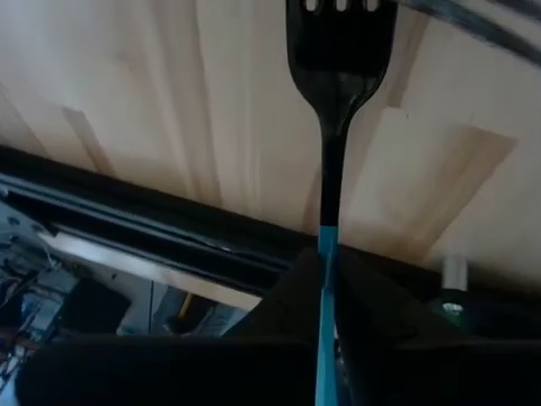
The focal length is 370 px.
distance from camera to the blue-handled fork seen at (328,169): 9.2 cm
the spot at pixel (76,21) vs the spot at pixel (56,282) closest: the spot at pixel (76,21)
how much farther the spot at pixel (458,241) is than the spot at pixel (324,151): 7.8 cm
